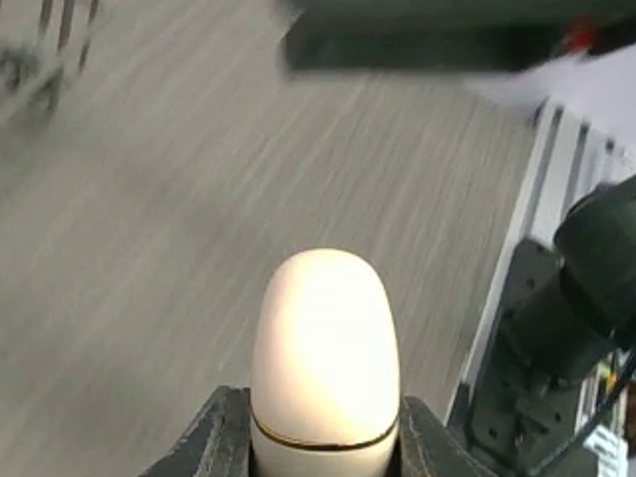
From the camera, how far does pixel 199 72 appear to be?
0.56 meters

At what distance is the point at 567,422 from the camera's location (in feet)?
1.58

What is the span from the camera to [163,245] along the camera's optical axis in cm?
45.0

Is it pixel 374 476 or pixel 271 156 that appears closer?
pixel 374 476

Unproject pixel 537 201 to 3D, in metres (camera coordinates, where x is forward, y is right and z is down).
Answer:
(0.634, 0.179, -0.029)

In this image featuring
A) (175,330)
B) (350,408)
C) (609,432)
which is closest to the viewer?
(350,408)

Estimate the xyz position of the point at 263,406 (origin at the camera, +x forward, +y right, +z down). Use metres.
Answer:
(0.113, -0.008, 0.025)

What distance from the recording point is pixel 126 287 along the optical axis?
42.0 centimetres

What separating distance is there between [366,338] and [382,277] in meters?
0.39

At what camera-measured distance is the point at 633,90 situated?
27.89 inches

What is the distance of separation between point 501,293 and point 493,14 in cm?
39.5

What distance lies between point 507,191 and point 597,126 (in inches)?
6.62

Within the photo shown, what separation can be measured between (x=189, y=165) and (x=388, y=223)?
14.1cm

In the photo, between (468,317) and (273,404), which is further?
(468,317)

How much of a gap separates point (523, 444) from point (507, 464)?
1.7 centimetres

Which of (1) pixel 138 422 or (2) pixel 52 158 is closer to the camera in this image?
(1) pixel 138 422

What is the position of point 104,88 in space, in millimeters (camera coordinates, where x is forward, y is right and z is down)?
(509, -135, -94)

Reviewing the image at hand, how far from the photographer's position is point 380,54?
25.9 centimetres

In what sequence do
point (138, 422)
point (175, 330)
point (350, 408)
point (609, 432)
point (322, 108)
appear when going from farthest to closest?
point (322, 108), point (609, 432), point (175, 330), point (138, 422), point (350, 408)

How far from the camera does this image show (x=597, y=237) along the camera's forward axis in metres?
0.42

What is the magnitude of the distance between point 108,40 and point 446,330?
0.972ft

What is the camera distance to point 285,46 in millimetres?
260

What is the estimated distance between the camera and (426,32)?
0.844 ft
